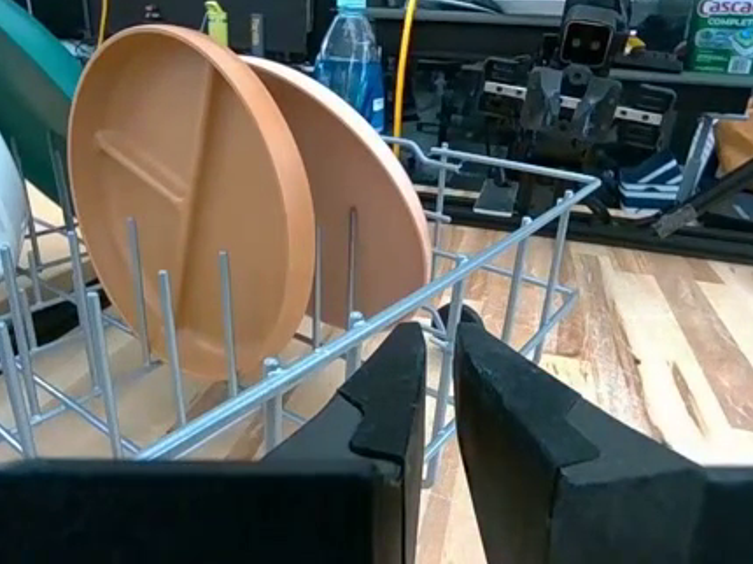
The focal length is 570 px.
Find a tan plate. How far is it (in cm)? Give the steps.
Position in the image: (182, 149)
Opposite edges: (136, 28), (250, 372)
Span in pixels = sqrt((250 - 136)**2 + (372 - 28)**2) = 362 px
Actual span ~ 17.5 cm
Depth = focal length * actual span / span in pixels = 570 * 17.5 / 362 = 27.6 cm
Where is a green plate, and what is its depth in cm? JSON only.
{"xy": [18, 67], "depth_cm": 36.7}
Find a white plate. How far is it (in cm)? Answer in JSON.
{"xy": [540, 6], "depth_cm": 95.1}
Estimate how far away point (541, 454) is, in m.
0.061
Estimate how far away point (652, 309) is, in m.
0.548
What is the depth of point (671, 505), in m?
0.038
